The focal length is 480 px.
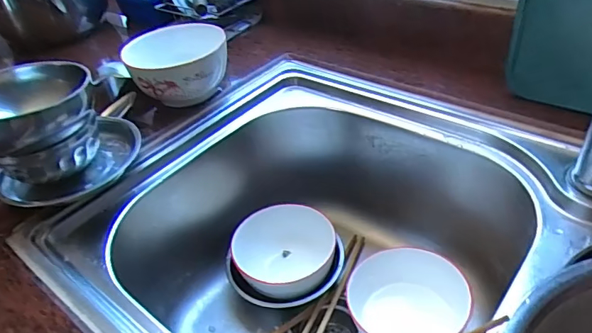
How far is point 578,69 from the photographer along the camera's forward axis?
0.473 m

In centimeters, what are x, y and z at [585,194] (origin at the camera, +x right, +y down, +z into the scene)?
(25.7, 2.5, 42.2)

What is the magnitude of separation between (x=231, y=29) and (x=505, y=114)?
1.481 ft

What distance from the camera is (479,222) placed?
0.534 metres

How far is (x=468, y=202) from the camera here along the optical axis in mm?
538

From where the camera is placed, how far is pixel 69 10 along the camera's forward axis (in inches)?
31.91

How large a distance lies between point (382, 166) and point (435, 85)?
4.73 inches

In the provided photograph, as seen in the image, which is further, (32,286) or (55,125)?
(55,125)

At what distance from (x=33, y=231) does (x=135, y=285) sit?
11.5cm

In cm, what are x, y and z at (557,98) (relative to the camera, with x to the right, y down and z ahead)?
(27.1, -7.0, 49.3)

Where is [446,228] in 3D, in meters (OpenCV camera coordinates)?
(0.186, 0.077, 0.588)

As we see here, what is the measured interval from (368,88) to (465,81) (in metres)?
0.116

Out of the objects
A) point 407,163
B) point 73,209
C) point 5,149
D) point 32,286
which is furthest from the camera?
point 407,163

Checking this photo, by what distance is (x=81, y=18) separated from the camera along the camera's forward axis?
2.721 feet

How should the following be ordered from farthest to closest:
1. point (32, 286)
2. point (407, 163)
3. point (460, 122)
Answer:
point (407, 163) → point (460, 122) → point (32, 286)

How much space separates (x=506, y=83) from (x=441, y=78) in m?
0.075

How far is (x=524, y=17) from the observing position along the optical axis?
491mm

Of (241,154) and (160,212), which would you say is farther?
(241,154)

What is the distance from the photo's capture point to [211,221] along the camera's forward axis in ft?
2.016

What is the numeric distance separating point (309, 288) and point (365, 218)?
149 mm

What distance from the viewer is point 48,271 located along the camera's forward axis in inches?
16.07

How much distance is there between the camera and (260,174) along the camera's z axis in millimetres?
660
